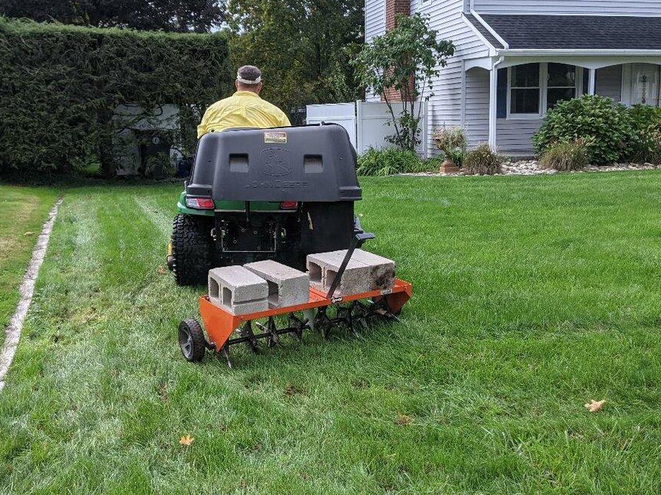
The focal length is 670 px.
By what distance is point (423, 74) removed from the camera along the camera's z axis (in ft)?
57.8

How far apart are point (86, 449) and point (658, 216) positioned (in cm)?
707

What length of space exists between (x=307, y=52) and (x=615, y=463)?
2723 cm

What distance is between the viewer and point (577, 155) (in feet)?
44.3

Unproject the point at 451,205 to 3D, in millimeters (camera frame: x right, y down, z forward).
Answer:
(1695, -594, 9398)

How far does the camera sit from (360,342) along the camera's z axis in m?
4.10

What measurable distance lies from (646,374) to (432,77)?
15.7 metres

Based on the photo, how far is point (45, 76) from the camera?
44.4ft

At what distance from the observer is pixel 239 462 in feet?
8.99

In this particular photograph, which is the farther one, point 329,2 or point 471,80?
point 329,2

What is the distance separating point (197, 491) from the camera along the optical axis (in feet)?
8.32

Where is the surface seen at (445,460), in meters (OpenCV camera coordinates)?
(0.46, 0.85, 2.68)

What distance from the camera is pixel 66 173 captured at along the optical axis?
50.6ft

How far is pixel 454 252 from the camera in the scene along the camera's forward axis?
250 inches

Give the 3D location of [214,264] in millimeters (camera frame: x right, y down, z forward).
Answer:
(-957, 137, 5518)

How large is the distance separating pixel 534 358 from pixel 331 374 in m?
1.11

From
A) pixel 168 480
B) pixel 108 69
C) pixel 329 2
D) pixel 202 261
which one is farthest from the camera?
pixel 329 2

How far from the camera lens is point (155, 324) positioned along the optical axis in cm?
466

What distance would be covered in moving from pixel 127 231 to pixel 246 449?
5.97m

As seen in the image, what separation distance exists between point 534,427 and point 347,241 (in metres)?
1.79

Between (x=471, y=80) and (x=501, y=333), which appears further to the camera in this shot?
(x=471, y=80)

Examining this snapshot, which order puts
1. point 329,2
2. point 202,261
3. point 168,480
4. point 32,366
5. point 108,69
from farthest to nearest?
1. point 329,2
2. point 108,69
3. point 202,261
4. point 32,366
5. point 168,480

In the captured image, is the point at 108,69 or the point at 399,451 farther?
the point at 108,69
